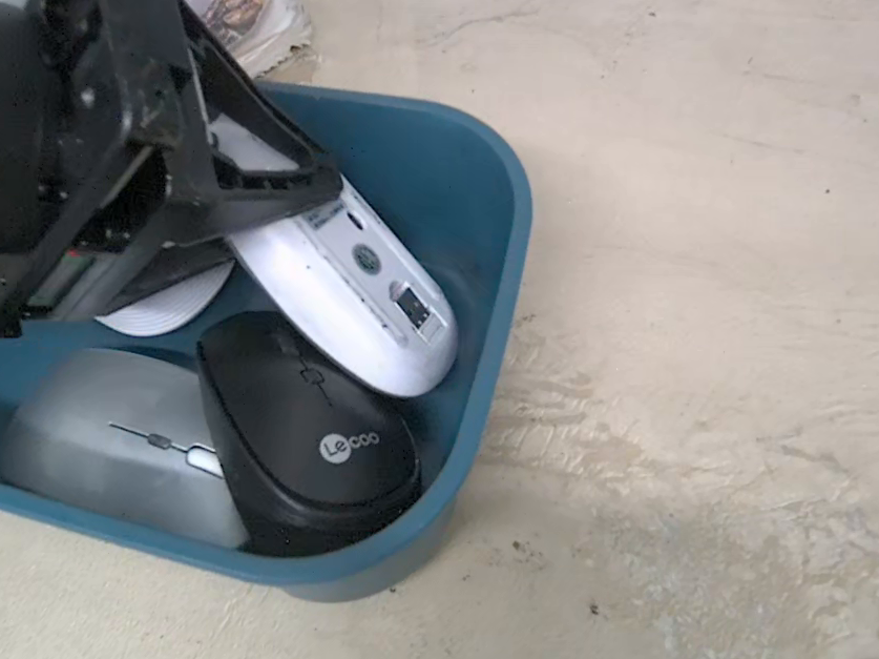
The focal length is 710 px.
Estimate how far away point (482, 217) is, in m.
0.261
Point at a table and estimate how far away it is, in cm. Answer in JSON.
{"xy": [819, 378], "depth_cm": 25.4}
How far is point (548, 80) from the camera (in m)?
0.354
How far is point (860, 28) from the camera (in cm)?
34.7
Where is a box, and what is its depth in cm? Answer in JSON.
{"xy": [478, 237], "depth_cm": 26.9}
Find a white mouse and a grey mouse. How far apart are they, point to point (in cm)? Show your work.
White mouse: pixel (357, 294), depth ≈ 23.6 cm
Grey mouse: pixel (110, 447), depth ≈ 24.1 cm
Difference in the image plane ≈ 9.7 cm
Depth difference = 24.1 - 23.6 = 0.5 cm
Distance = sqrt(difference in the image plane^2 + depth difference^2) = sqrt(9.7^2 + 0.5^2) = 9.7 cm
